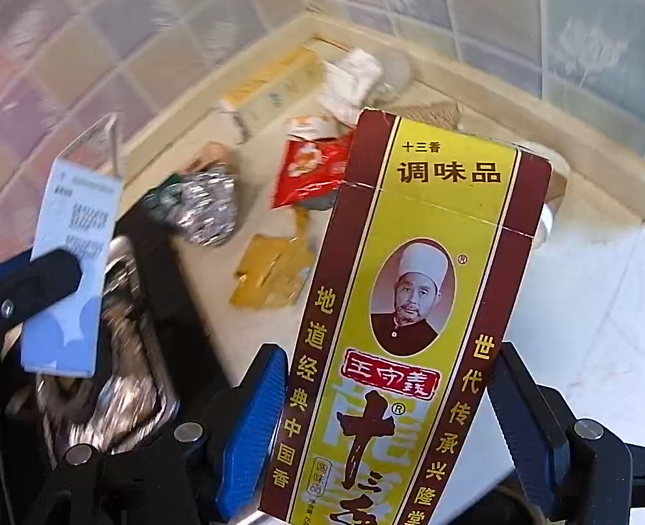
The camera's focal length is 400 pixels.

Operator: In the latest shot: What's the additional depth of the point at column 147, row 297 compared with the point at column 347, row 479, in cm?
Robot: 33.5 centimeters.
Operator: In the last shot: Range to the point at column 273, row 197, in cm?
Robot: 41.9 centimeters.
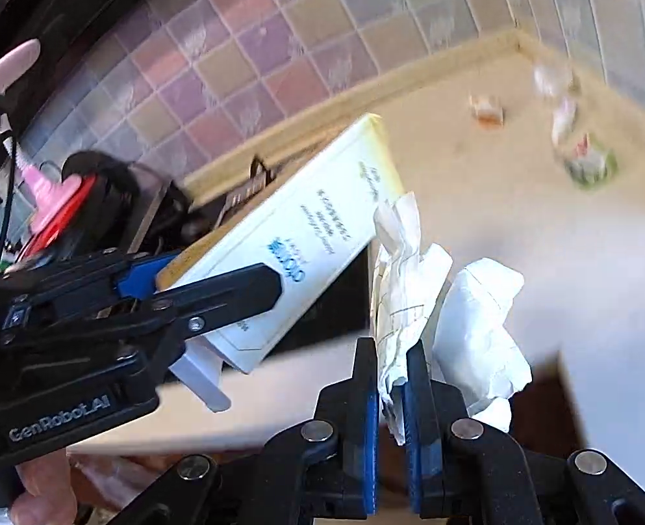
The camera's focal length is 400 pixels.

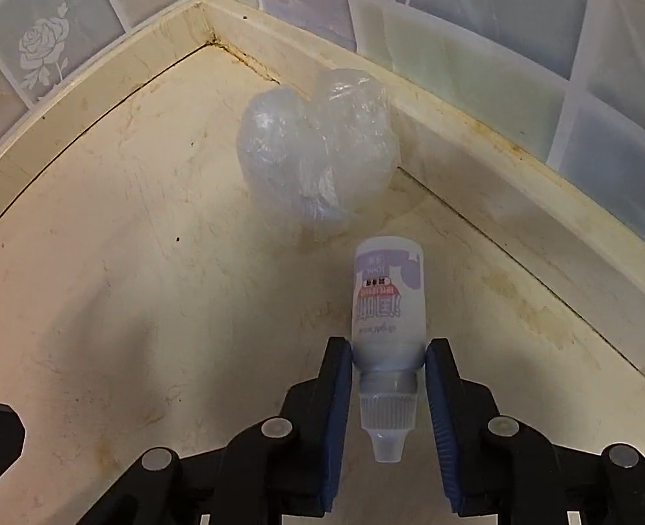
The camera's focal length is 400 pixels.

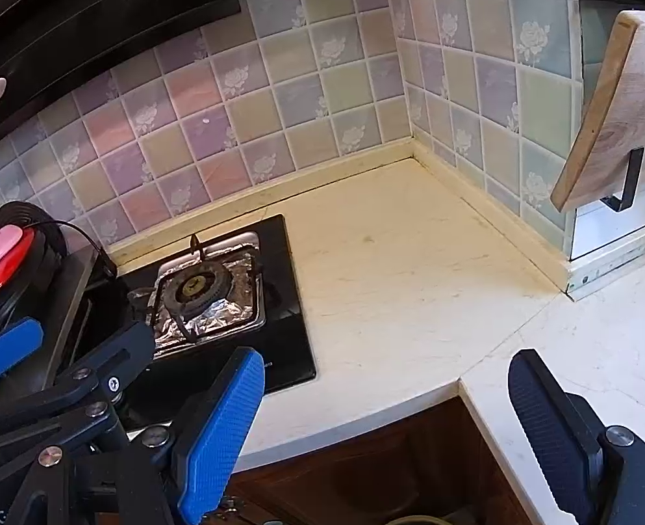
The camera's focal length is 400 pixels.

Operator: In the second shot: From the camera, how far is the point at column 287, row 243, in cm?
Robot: 15.5 centimeters.
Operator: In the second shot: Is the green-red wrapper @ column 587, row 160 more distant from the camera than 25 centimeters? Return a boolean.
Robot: True
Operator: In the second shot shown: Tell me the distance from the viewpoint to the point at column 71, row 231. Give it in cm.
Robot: 73.2 centimeters.
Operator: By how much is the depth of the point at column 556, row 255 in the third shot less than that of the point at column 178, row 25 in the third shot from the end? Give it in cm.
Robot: 55.0 centimeters.
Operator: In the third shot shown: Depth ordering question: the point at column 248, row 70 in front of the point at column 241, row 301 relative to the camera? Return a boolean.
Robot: False
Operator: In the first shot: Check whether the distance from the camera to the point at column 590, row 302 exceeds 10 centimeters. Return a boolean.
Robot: True
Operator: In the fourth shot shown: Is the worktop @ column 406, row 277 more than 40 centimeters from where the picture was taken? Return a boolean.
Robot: True
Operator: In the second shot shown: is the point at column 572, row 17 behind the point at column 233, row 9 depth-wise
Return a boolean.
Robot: False
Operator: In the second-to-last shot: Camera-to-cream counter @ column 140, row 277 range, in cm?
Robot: 17.3 centimeters.
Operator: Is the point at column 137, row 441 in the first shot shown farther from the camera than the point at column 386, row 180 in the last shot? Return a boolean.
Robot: False
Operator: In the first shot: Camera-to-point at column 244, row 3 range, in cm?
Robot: 52.0 centimeters.
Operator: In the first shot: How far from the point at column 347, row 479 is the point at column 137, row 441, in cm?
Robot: 34.4 centimeters.
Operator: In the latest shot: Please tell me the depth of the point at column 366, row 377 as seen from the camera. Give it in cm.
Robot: 55.8 centimeters.
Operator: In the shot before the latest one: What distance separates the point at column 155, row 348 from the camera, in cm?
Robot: 15.6 centimeters.
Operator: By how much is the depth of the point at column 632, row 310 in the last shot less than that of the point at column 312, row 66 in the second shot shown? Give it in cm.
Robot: 26.1 centimeters.
